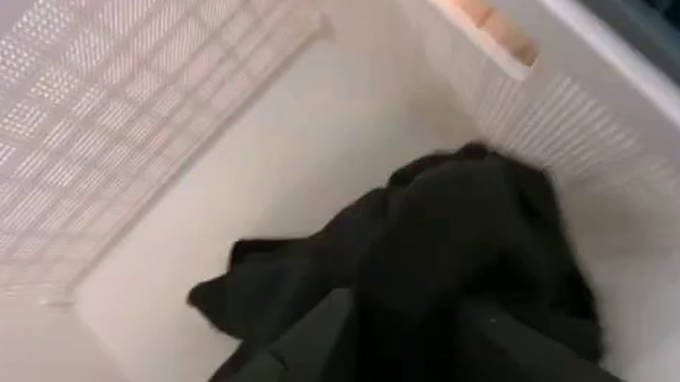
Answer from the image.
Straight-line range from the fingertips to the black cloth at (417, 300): 1 cm.
